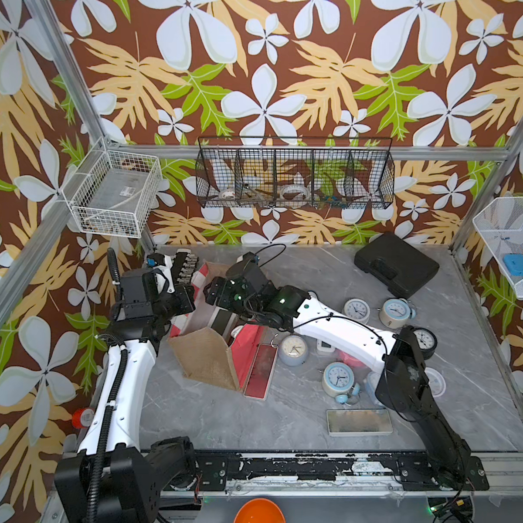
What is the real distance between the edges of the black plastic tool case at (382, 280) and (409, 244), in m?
0.17
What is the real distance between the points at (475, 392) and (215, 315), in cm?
77.5
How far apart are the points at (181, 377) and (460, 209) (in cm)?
107.7
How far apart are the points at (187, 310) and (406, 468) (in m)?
0.64
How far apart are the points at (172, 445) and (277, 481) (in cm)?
27.0
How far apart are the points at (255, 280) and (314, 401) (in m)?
0.43
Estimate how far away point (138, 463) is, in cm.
40.7
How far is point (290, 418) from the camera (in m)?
0.84
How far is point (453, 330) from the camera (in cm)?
100.5
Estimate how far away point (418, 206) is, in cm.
112.6
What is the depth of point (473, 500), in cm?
72.6
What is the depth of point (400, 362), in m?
0.51
